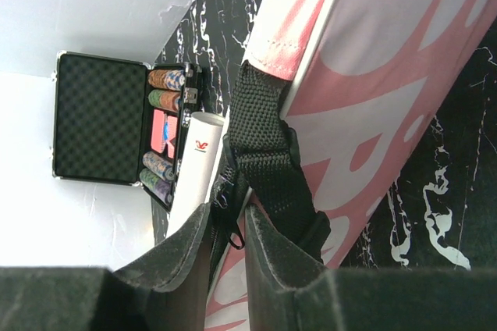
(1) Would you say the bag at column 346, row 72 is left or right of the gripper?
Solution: Right.
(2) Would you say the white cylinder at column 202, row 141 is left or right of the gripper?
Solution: Left.
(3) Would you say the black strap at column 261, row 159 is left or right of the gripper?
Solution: Right.
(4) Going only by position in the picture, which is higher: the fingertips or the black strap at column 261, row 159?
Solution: The black strap at column 261, row 159.
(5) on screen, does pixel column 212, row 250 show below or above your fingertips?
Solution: Below.
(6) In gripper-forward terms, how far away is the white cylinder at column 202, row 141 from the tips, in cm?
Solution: 28.9 centimetres.
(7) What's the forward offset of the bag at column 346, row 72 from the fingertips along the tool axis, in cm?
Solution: 4.8 centimetres.
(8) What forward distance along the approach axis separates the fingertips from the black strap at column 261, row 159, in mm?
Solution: 5 millimetres.
